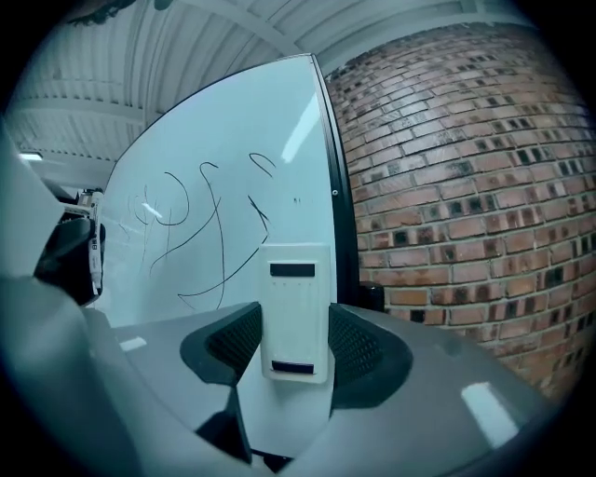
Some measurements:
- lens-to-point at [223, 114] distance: 20.5 cm.
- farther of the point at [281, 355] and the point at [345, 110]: The point at [345, 110].
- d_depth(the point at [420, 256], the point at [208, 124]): 13.9 cm.
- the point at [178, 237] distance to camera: 16.2 cm.
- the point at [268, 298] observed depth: 9.7 cm.
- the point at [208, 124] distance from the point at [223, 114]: 3.8 cm.
